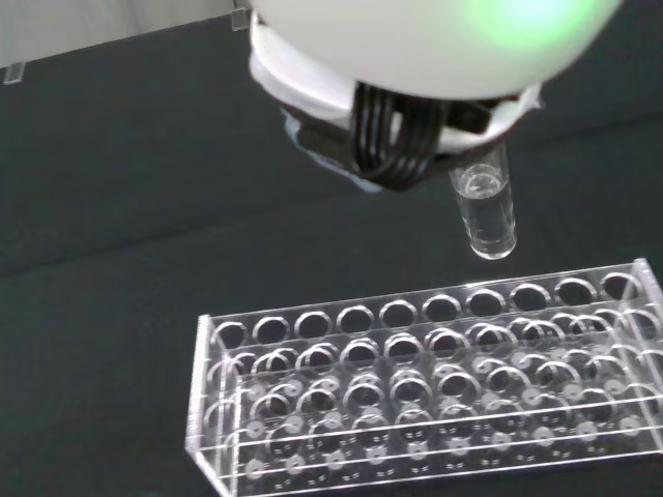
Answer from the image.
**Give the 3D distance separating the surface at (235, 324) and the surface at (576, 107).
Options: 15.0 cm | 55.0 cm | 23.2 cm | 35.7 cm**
35.7 cm

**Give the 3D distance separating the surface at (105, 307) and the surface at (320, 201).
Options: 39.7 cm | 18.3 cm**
18.3 cm

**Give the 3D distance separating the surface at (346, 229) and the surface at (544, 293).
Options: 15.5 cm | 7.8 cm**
15.5 cm

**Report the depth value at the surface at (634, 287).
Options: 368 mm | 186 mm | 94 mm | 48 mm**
368 mm

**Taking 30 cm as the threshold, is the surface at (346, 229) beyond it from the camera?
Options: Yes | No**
Yes

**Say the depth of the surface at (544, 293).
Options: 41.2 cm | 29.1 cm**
41.2 cm

